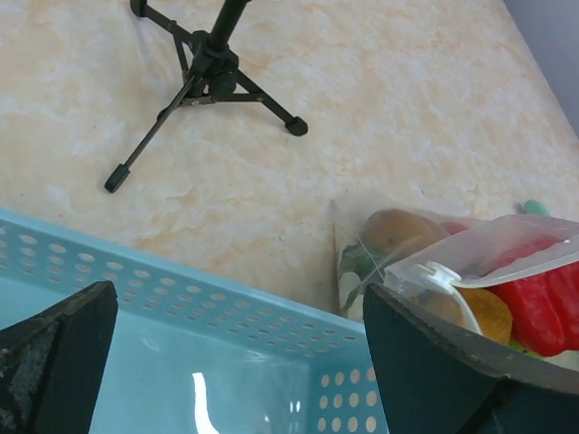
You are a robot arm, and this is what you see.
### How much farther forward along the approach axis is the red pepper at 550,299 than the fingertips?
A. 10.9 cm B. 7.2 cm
B. 7.2 cm

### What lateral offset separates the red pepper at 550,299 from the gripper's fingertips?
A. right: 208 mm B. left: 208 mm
A. right: 208 mm

